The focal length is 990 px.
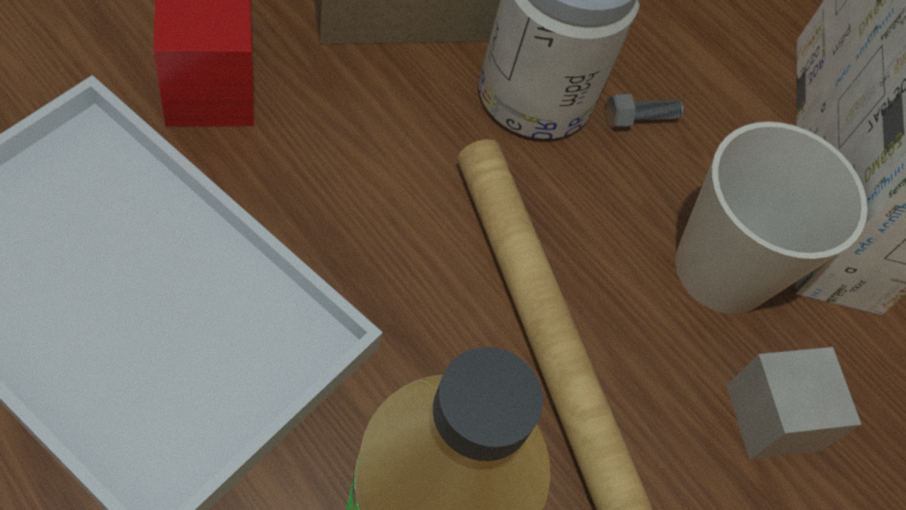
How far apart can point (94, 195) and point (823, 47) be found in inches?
17.30

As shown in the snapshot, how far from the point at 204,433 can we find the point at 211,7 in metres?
0.219

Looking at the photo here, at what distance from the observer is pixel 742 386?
1.689ft

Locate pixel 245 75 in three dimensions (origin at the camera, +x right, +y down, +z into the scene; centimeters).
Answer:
(-11.0, -9.5, 52.5)

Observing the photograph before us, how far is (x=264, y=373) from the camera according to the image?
19.32 inches

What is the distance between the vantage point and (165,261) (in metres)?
0.512

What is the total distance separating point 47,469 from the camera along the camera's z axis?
1.494 feet

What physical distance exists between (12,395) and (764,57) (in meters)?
0.494

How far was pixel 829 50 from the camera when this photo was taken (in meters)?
0.603

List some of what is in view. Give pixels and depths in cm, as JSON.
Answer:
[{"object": "block", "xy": [792, 403], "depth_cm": 48.5}, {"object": "bottle", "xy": [457, 440], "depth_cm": 27.8}]

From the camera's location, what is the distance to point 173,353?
1.603 feet

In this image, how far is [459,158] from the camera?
56.0 centimetres

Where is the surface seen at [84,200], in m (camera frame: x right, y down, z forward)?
(-0.194, -0.029, 0.522)

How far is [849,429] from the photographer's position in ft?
1.610

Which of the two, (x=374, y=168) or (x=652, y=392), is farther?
(x=374, y=168)

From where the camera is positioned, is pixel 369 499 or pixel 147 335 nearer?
pixel 369 499

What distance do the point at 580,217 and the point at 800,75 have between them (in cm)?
19.3
